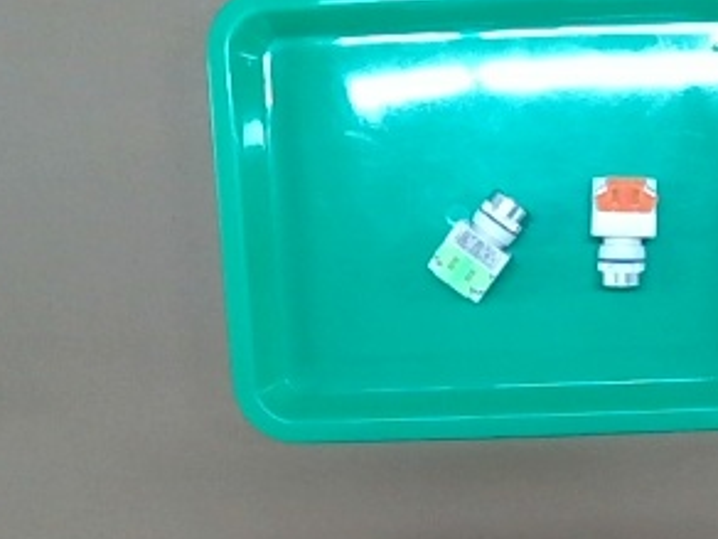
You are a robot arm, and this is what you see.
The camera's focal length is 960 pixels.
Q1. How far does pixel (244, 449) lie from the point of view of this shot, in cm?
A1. ~61.2 cm.

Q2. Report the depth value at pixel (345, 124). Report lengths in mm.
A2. ~589 mm.

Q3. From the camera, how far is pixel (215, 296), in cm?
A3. ~61.0 cm.

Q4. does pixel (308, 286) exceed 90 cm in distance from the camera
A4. No.

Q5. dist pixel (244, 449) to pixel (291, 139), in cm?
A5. ~19.4 cm.

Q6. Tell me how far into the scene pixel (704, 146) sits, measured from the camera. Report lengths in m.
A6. ~0.547 m.

